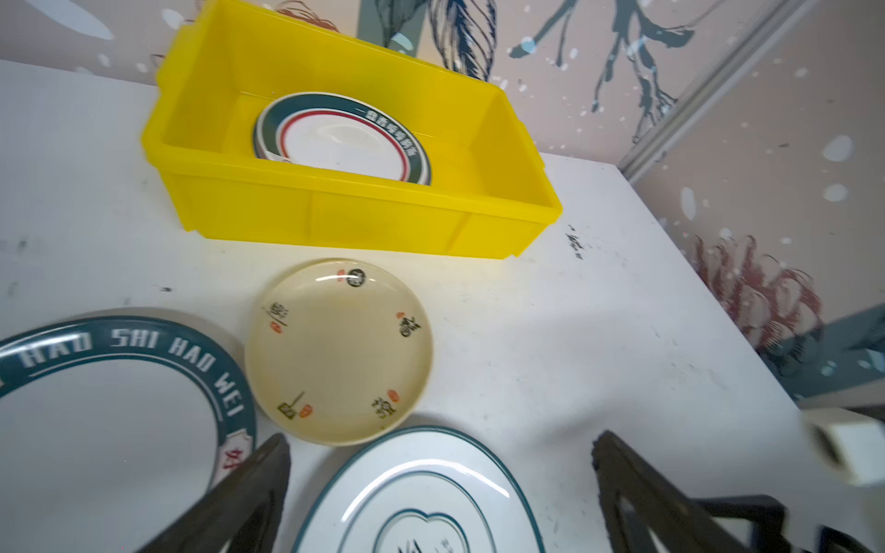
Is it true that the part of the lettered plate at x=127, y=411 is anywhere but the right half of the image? Yes
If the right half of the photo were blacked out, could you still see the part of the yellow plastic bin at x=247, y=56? Yes
